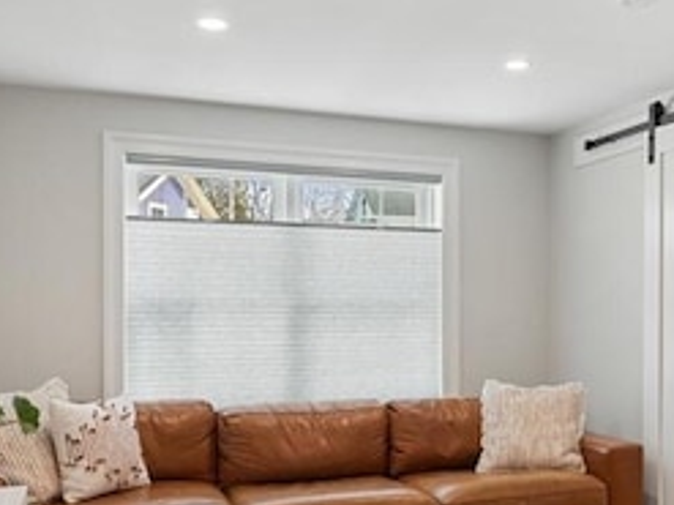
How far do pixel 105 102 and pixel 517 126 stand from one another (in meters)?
2.26

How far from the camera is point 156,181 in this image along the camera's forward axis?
4506mm

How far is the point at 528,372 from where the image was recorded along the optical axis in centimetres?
490

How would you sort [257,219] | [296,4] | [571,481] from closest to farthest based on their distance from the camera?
[296,4], [571,481], [257,219]

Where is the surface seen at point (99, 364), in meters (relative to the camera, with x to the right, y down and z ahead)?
(-1.18, 0.59, 4.25)

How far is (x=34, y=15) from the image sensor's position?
130 inches

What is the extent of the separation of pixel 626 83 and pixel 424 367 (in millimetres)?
1894

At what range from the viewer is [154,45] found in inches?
141

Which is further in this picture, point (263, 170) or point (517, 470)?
point (263, 170)

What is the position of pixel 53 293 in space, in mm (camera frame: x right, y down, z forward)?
(-1383, 228, 4227)

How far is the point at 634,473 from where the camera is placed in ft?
12.2

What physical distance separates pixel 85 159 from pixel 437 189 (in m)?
1.92

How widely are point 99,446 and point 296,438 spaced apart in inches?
36.4

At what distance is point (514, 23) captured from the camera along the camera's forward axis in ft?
10.5

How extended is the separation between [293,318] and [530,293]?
4.88ft

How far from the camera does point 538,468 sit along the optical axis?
3824 millimetres

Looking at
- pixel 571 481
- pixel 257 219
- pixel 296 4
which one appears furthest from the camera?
pixel 257 219

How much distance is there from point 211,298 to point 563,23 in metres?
2.28

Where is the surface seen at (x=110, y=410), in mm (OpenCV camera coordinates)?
(-981, 712, 3660)

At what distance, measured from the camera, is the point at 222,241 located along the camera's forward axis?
14.8 ft

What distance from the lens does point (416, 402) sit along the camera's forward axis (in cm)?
421

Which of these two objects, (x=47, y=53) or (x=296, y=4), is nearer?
(x=296, y=4)

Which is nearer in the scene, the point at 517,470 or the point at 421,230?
the point at 517,470
